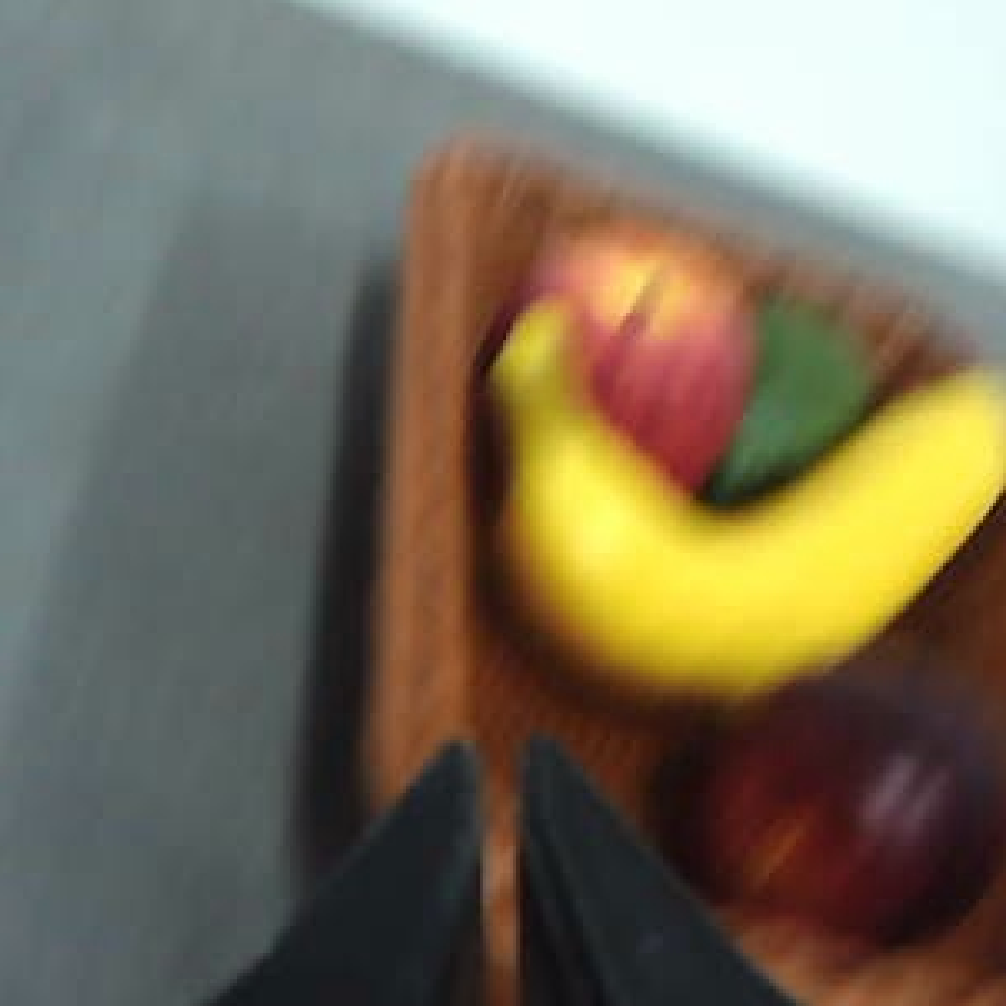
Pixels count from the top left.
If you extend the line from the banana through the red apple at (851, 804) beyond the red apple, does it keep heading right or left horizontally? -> right
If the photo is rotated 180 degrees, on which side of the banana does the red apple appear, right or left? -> left
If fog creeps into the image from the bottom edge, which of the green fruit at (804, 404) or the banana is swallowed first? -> the banana
